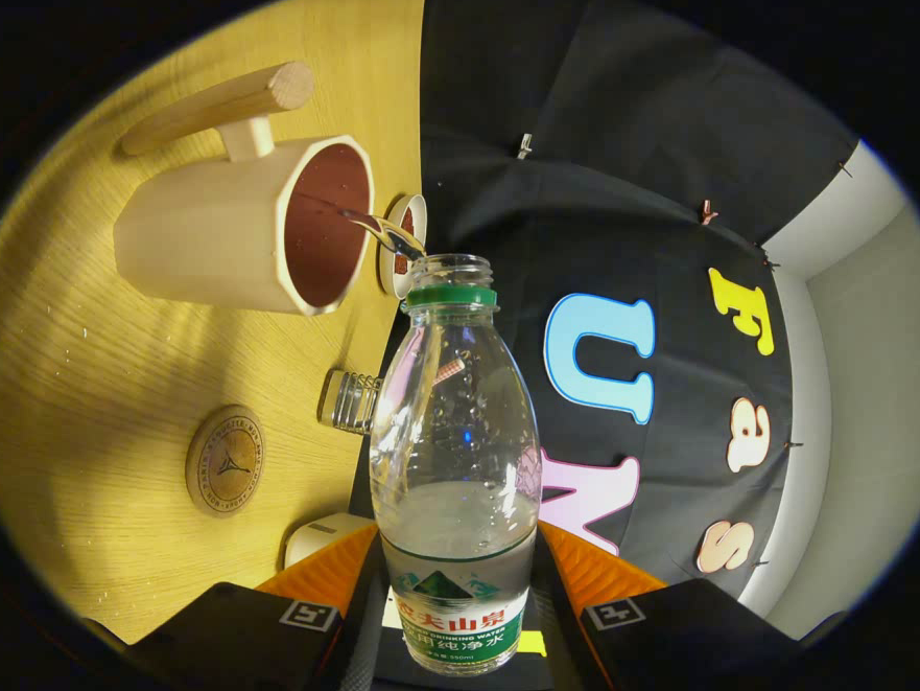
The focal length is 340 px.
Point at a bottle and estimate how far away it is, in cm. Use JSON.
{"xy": [456, 457], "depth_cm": 9.8}
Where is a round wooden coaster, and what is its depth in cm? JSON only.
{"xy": [225, 459], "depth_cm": 20.2}
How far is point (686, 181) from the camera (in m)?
0.73
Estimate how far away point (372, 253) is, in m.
0.49
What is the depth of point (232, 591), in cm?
6.3
